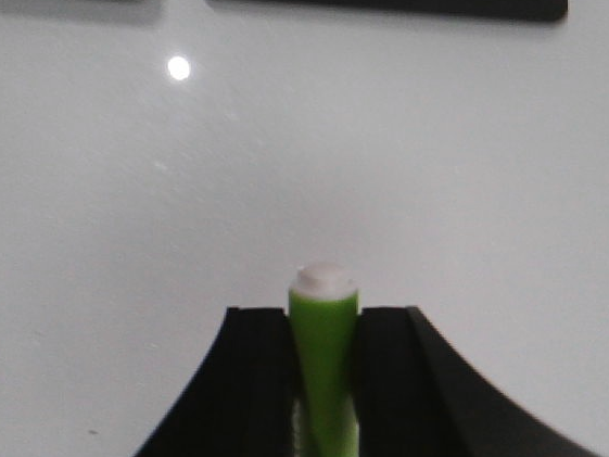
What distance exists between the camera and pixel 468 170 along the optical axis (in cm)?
28.9

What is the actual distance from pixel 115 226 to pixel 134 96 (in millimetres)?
73

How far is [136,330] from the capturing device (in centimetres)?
27.3

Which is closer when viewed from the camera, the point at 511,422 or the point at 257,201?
the point at 511,422

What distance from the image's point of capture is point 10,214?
28.2 cm

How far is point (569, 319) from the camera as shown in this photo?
27.5 cm

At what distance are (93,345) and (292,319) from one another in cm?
19.7

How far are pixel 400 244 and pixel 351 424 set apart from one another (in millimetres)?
178

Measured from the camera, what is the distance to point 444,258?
0.921 feet

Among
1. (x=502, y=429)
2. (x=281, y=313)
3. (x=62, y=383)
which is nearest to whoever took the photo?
(x=502, y=429)

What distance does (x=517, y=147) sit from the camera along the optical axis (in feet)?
0.96

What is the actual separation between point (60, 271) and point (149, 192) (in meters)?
0.06

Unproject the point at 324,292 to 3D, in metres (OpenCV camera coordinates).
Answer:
(0.004, 0.013, 0.105)

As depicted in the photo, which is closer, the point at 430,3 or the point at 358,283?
the point at 358,283

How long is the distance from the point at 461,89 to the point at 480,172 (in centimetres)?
4.9

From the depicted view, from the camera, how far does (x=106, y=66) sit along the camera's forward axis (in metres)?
0.30

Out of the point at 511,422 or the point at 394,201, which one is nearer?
the point at 511,422

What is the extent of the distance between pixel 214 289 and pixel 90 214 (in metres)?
0.08

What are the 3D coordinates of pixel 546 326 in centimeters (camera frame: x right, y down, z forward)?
(12.4, 5.0, 27.5)

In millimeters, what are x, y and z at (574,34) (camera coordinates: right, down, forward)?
(156, -112, 303)

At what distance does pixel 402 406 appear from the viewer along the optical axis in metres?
0.09

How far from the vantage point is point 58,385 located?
0.880 ft

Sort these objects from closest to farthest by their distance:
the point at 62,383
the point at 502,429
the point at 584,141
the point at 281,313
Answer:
the point at 502,429 < the point at 281,313 < the point at 62,383 < the point at 584,141
